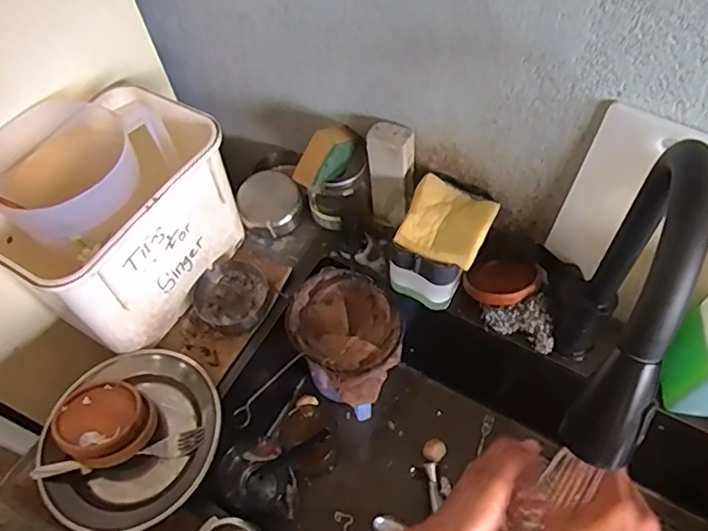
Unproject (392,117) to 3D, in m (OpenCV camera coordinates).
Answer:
(0.050, -0.190, 0.729)

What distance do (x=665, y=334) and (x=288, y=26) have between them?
1.839ft

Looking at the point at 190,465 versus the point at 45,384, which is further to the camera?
the point at 45,384

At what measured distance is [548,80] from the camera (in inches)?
22.16

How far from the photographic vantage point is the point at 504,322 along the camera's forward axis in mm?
728

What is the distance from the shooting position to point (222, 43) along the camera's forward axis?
795 millimetres

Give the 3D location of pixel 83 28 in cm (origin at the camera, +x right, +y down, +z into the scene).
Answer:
(-36.7, -32.2, 76.1)

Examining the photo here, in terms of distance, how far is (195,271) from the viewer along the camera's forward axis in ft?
2.460

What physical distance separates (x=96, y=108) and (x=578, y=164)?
0.586 meters

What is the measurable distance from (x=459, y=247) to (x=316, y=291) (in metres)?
0.216

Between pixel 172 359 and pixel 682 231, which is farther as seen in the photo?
pixel 172 359

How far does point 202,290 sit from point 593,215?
50.5 centimetres

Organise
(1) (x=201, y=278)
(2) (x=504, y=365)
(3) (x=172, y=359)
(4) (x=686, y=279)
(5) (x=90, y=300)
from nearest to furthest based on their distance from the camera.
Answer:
(4) (x=686, y=279) → (5) (x=90, y=300) → (3) (x=172, y=359) → (1) (x=201, y=278) → (2) (x=504, y=365)

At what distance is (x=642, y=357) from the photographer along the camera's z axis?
36.9cm

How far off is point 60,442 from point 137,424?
0.089 m

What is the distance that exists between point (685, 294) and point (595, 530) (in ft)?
0.668

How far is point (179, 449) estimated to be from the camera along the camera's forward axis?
25.99 inches

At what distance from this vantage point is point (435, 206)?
0.704m

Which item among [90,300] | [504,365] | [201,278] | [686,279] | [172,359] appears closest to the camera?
[686,279]

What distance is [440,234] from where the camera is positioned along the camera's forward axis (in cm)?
68.1

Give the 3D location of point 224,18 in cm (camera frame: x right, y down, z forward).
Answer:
(-17.4, -33.2, 75.6)

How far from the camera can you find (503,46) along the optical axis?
0.562 metres

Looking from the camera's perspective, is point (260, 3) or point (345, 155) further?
point (345, 155)
